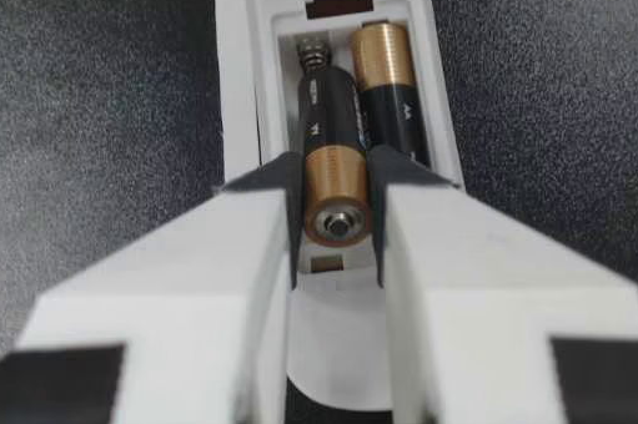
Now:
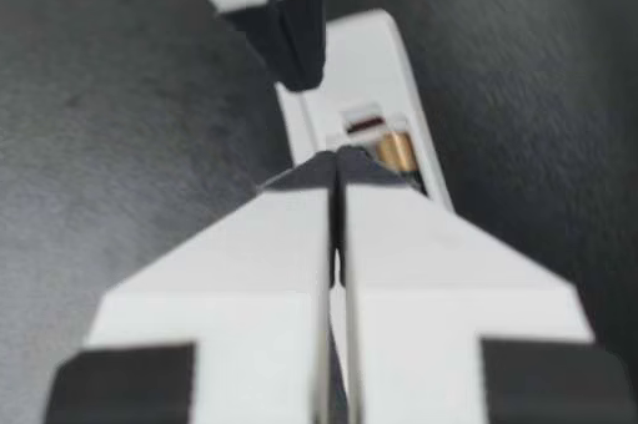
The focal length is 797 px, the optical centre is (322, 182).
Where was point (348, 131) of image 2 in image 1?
[310, 8]
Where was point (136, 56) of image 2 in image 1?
out of view
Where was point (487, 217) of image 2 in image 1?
[506, 184]
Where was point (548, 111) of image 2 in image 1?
[620, 36]
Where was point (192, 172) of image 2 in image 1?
[57, 46]
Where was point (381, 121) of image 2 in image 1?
[365, 0]
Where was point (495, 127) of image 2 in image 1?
[535, 48]
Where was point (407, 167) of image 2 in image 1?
[399, 79]
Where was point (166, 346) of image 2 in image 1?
on the gripper
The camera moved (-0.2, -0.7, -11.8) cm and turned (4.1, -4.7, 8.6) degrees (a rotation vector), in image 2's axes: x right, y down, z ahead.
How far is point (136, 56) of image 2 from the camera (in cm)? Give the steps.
Match in image 1: out of view, so can't triangulate
Estimated depth ~ 36.5 cm
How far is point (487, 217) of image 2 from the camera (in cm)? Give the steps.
Match in image 1: (506, 184)
Lens distortion: small
Without the rotation = (506, 184) rotated by (-4.1, 4.7, -8.6) degrees = (579, 208)
Disparity in x = 579 - 487 = 92 px
Pixels from centre = 579 - 322 = 257 px
Depth = (focal length * move right - pixels from centre * move ahead) / disparity = (797 * (-0.2) - 257 * (-11.8)) / 92 = (-159.4 - (-3032.6)) / 92 = 2873.2 / 92 = 31.2 cm
